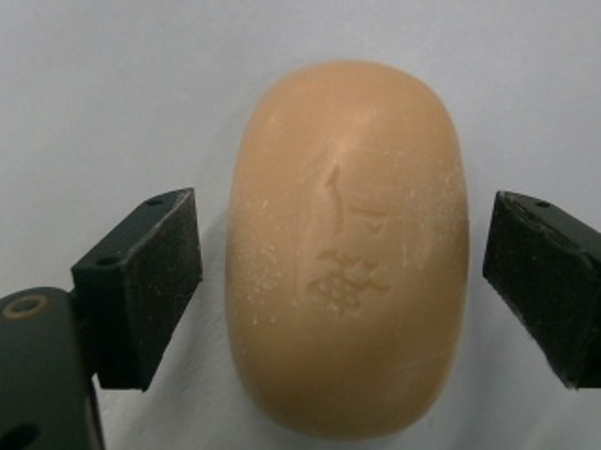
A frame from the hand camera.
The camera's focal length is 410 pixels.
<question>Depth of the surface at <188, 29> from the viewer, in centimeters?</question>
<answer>Roughly 12.4 cm.</answer>
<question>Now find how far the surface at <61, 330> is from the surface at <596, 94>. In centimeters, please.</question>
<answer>~15.1 cm</answer>
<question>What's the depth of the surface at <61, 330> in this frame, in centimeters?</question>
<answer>Estimated at 6.4 cm.</answer>
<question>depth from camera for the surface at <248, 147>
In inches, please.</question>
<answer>Roughly 3.7 in from the viewpoint.</answer>
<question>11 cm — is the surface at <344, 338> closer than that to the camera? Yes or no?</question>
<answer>yes</answer>
